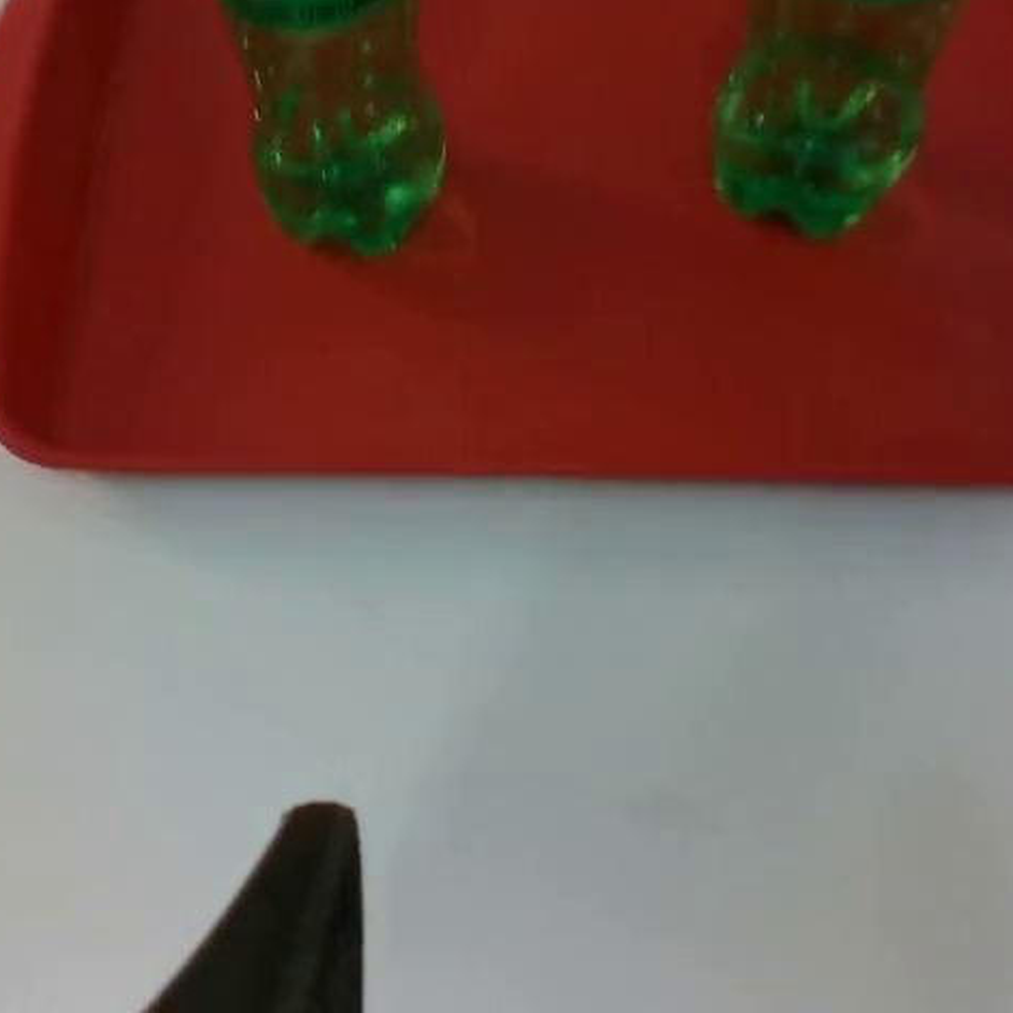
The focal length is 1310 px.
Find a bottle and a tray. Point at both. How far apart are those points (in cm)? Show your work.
Bottle: pixel (349, 151), depth: about 38.3 cm
Tray: pixel (579, 319), depth: about 40.9 cm
Difference in the image plane: about 8.3 cm
Depth difference = 40.9 - 38.3 = 2.6 cm
Distance = sqrt(difference in the image plane^2 + depth difference^2) = sqrt(8.3^2 + 2.6^2) = 8.7 cm
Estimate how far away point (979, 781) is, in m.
0.343
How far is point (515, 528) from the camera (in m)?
0.382
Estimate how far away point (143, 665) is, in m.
0.370
